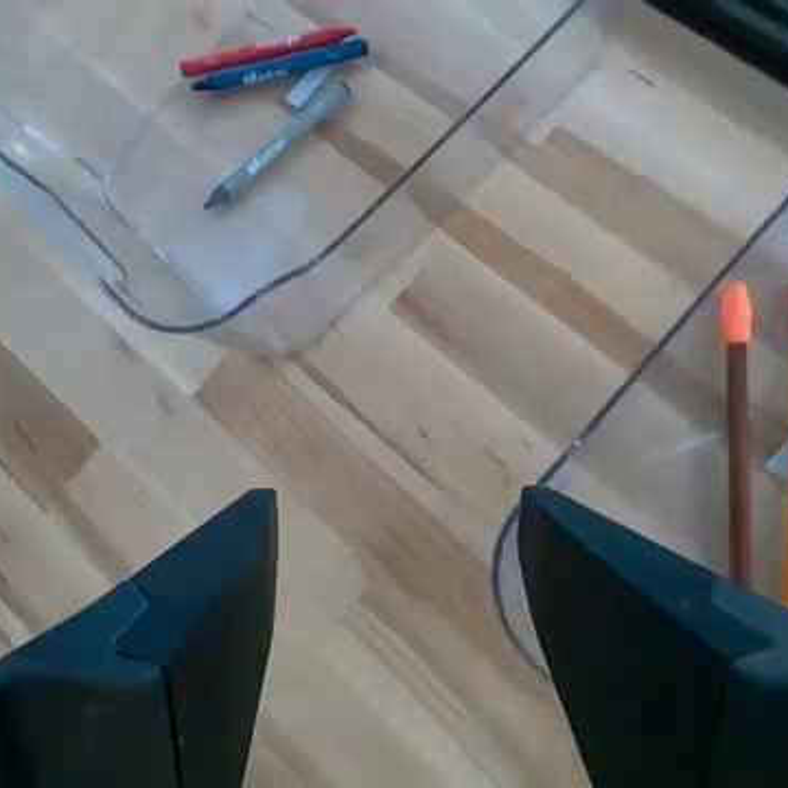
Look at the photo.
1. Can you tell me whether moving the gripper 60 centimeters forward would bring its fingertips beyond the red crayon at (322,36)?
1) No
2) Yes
2) Yes
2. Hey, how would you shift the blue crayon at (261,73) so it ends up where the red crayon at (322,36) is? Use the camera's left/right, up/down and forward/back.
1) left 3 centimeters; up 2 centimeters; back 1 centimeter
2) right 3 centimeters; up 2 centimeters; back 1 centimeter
2) right 3 centimeters; up 2 centimeters; back 1 centimeter
